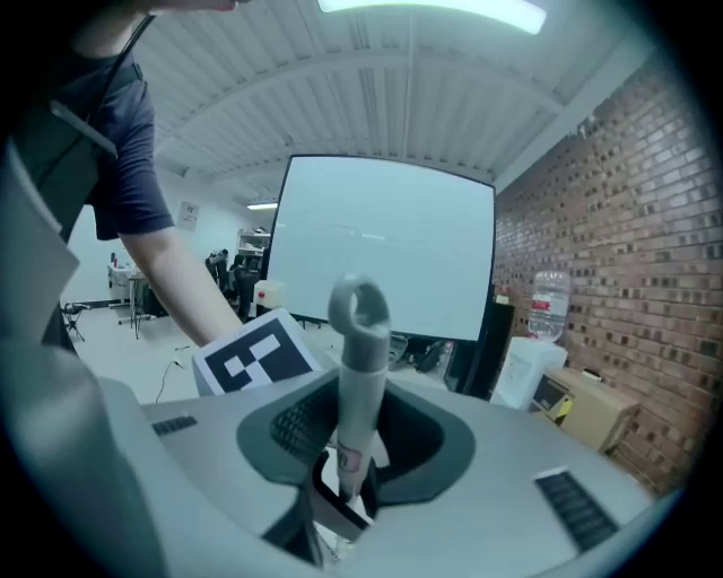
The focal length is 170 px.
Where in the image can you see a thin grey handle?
(359, 360)

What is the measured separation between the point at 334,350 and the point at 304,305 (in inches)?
67.97

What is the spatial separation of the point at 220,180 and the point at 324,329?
13.329ft

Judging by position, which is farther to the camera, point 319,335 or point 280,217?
point 319,335

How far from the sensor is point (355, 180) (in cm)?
81.6

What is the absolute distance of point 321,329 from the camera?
122.78 inches

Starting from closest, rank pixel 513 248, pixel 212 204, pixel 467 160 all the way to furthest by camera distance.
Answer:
1. pixel 513 248
2. pixel 467 160
3. pixel 212 204

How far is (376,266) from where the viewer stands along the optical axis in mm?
825

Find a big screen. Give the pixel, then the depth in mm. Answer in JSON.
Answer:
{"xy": [385, 247], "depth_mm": 819}

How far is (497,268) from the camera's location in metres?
1.761

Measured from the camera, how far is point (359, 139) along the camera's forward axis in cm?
199.0

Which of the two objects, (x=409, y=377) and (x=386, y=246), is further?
(x=409, y=377)

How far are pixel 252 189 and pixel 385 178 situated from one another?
4320 mm

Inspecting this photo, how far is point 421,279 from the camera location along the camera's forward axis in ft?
2.666

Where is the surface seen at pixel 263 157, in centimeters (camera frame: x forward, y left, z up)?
(246.7, 177.3, 236.7)

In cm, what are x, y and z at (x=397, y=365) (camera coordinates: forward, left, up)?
(212.5, -50.6, -108.1)

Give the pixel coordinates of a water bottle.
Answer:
(550,304)

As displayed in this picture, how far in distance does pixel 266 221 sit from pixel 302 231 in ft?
16.564

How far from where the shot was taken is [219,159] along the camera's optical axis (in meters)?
2.325

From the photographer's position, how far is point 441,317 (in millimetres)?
813
